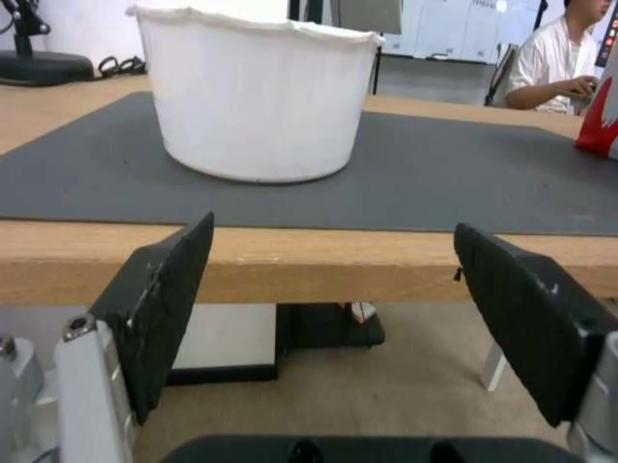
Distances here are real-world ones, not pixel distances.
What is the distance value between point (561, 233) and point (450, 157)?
0.536ft

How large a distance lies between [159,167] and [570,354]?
0.30 metres

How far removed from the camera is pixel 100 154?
11.67 inches

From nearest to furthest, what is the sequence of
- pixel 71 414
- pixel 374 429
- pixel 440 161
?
1. pixel 71 414
2. pixel 440 161
3. pixel 374 429

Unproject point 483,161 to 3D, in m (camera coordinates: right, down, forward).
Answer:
(0.235, -0.072, 0.419)

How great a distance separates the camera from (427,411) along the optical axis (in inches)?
42.25

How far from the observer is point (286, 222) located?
0.24m

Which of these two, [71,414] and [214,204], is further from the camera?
[214,204]

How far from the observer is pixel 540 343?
82 mm

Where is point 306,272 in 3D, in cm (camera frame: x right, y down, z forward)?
(-0.2, 2.0, 20.6)

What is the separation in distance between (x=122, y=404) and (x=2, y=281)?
17.4cm

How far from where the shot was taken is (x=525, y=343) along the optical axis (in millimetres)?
87

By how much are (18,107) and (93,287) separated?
1.158 ft

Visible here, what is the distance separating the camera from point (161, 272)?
3.55 inches

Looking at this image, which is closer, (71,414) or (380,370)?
(71,414)

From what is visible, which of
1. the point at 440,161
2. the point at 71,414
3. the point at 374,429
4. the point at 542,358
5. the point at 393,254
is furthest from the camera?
the point at 374,429

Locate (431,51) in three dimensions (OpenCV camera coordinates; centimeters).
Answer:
(111.0, -122.7, 281.1)

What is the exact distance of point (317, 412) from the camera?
1037 mm

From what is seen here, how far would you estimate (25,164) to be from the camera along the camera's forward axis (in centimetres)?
26.3

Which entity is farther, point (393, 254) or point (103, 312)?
point (393, 254)

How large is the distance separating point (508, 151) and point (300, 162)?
0.37 m

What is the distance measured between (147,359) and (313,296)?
136 millimetres

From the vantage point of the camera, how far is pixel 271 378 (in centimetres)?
111.5
